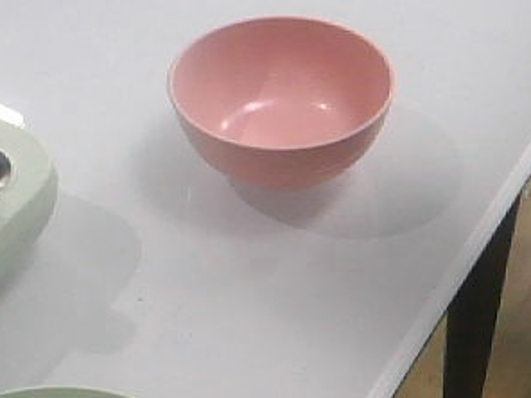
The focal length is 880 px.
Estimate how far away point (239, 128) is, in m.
0.563
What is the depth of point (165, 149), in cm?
57.1
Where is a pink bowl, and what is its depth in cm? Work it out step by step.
Position in the image: (280, 101)
Opposite edges: (173, 103), (390, 103)
Apparent size = 390 − 173 = 217 px
Actual size ≈ 12.9 cm
Distance from the camera = focal length × actual size / apparent size = 880 × 12.9 / 217 = 52.3 cm
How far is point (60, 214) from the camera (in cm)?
53.0
